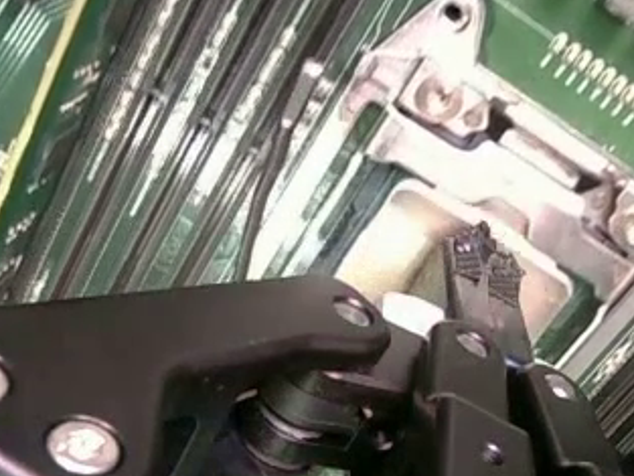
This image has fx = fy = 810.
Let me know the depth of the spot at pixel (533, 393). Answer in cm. Around 12.1 centimetres.
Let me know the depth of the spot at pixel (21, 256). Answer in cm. Around 16.8 centimetres.
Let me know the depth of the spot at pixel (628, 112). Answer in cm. Around 14.9 centimetres.
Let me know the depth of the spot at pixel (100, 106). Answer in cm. Around 15.7 centimetres.
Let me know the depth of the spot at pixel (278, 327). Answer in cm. Around 10.4 centimetres.
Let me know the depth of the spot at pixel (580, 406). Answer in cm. Around 12.3 centimetres.
